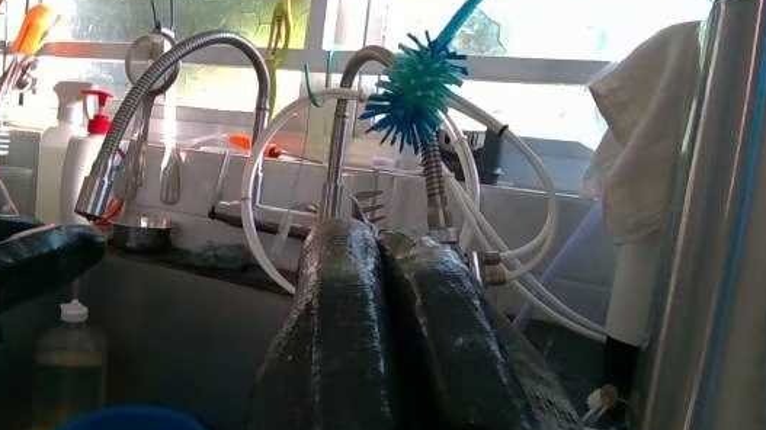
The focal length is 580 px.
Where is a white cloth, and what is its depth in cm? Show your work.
Position in the image: (646, 95)
Endpoints: (637, 238), (646, 41)
Size in the image = sqrt((646 - 637)^2 + (238 - 41)^2) = 197 px
Real size ≈ 14.8 cm
Depth = focal length * real size / size in the image = 580 * 14.8 / 197 = 43.6 cm
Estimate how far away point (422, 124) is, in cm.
42.5
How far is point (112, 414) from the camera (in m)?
0.660
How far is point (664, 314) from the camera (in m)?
0.281
